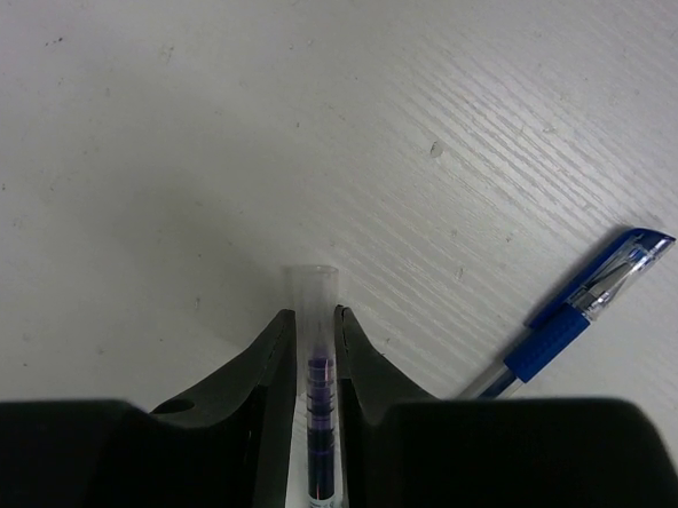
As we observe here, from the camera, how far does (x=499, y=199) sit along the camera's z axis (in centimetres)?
14.6

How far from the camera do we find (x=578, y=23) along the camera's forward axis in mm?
136

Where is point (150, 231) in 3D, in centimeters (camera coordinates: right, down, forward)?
(-6.3, -0.7, 15.0)

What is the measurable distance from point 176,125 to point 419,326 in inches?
4.08

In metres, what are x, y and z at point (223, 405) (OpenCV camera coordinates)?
(-0.018, 0.024, 0.072)

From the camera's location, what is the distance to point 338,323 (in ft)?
0.423

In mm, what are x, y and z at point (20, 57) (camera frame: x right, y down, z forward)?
(-100, -62, 140)

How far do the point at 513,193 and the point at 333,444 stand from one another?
10.4cm

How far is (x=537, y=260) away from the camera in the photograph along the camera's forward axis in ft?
0.493

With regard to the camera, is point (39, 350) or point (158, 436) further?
point (39, 350)

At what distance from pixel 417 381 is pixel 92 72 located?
14.8 cm

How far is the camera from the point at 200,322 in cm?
15.6

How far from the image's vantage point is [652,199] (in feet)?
0.478

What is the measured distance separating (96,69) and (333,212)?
8.7 cm

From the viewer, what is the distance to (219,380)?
0.087m

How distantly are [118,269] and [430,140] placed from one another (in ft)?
0.368

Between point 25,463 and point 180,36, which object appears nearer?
point 25,463

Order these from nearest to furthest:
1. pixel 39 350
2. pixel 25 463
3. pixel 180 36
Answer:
pixel 25 463 < pixel 180 36 < pixel 39 350

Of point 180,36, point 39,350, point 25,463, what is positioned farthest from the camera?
point 39,350

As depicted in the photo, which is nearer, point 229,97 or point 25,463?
point 25,463

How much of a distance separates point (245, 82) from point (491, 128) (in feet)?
0.256

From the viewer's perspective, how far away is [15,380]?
0.162m

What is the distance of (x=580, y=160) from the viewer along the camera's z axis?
5.66 inches
